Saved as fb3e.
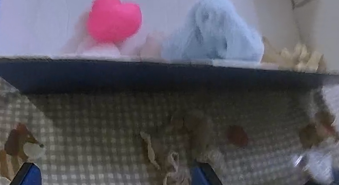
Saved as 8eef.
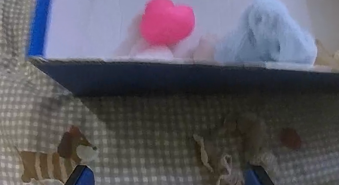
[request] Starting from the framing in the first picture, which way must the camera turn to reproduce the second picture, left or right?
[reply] left
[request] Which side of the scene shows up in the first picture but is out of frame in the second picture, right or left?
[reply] right
